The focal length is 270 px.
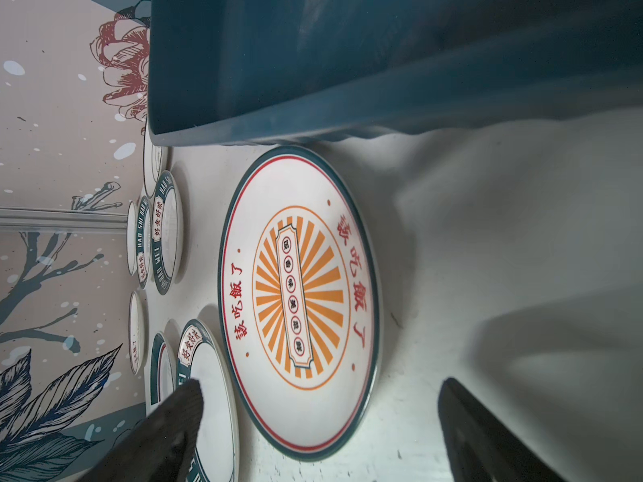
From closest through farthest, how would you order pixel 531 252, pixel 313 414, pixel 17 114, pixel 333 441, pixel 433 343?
pixel 531 252, pixel 433 343, pixel 333 441, pixel 313 414, pixel 17 114

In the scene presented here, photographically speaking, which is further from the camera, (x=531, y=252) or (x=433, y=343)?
(x=433, y=343)

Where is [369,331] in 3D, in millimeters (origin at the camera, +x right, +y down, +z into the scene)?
(21, 38, 121)

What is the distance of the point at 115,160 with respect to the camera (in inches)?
24.17

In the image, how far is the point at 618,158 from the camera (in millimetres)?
75

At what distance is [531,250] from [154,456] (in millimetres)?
123

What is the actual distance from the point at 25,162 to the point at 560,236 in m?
0.849

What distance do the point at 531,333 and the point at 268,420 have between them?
16.9 cm

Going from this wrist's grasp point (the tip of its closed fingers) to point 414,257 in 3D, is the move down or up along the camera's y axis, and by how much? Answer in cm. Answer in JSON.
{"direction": "up", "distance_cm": 4.2}

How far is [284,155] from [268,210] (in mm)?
50

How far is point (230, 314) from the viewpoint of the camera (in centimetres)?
24.3

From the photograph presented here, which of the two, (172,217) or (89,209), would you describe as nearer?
(172,217)

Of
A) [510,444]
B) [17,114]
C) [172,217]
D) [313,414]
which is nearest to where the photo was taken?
[510,444]

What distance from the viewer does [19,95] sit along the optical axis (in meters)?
0.452

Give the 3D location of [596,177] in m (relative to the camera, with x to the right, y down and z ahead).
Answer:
(0.080, -0.017, 0.078)

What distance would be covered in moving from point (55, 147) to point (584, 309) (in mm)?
805

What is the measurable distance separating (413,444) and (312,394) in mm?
66

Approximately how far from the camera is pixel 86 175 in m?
0.631

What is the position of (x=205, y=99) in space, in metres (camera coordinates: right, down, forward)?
(-0.105, -0.121, 0.244)

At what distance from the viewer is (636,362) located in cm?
7.3

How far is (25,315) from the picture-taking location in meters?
0.611

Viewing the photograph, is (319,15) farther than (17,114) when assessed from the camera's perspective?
No

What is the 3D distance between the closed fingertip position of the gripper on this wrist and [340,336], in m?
0.057

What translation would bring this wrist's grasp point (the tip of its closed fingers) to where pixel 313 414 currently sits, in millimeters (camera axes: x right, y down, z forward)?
(-4, 48, 69)

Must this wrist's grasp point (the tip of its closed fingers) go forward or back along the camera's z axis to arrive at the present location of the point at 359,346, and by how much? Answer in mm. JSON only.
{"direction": "forward", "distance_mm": 38}

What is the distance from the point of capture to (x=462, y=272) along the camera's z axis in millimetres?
106

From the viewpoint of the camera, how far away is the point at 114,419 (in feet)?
2.063
